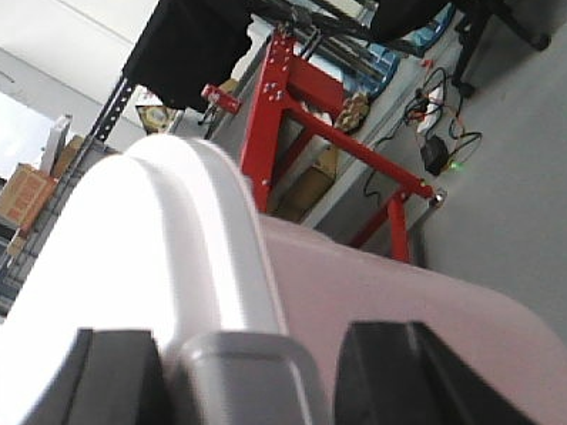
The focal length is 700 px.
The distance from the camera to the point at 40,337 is 23.4 cm.
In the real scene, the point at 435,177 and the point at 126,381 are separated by 258.5 cm, point to point.
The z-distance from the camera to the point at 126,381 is 9.4 cm.
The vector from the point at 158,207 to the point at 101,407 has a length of 8.8 cm.
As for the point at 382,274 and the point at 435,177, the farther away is the point at 435,177.
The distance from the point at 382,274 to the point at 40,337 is 15.2 cm.
